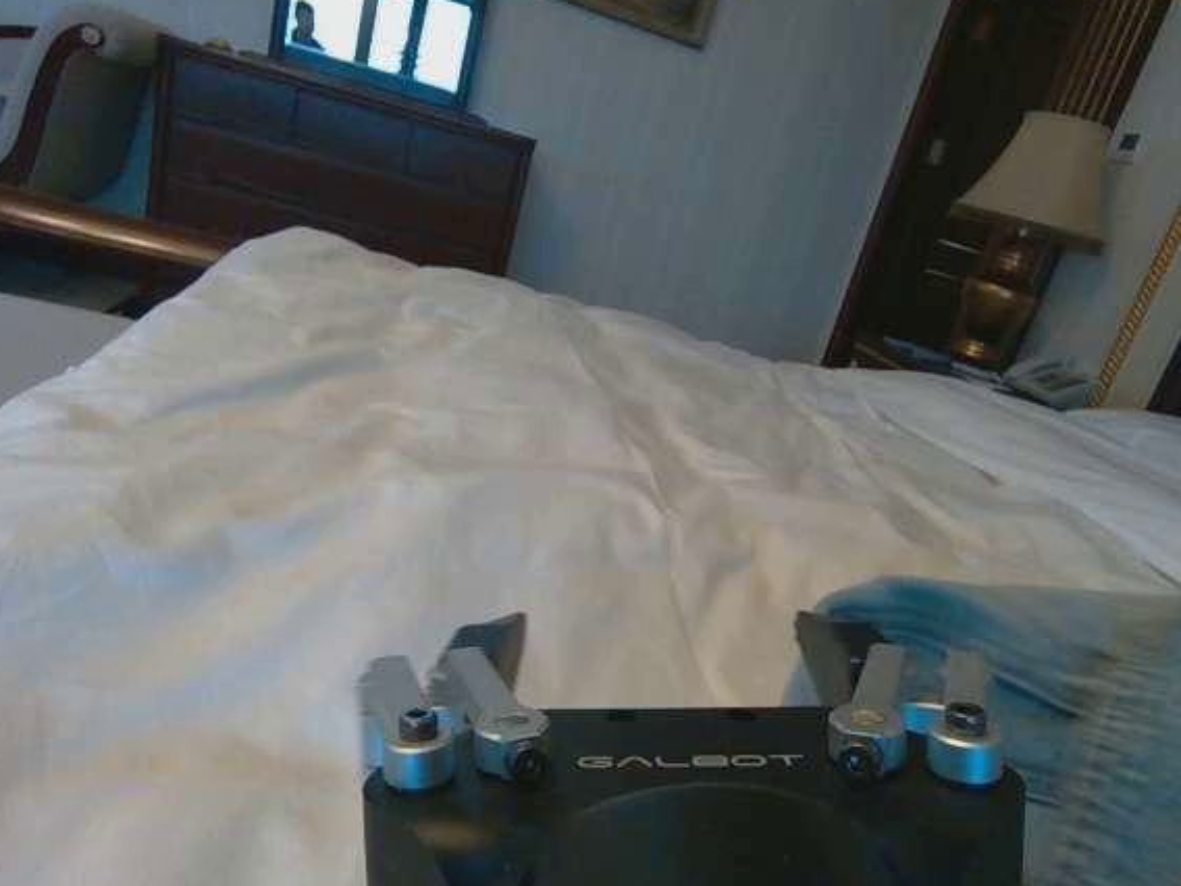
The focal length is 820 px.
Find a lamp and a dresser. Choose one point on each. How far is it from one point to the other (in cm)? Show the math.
Lamp: at (1040, 194), depth: about 222.1 cm
Dresser: at (269, 148), depth: about 260.3 cm
Offset in the image plane: about 228.2 cm
Depth offset = 260.3 - 222.1 = 38.2 cm
Straight-line distance = sqrt(offset in the image plane^2 + depth offset^2) = sqrt(228.2^2 + 38.2^2) = 231.4 cm
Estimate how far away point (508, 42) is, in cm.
307.2
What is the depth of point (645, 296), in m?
3.547
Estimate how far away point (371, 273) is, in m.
1.163
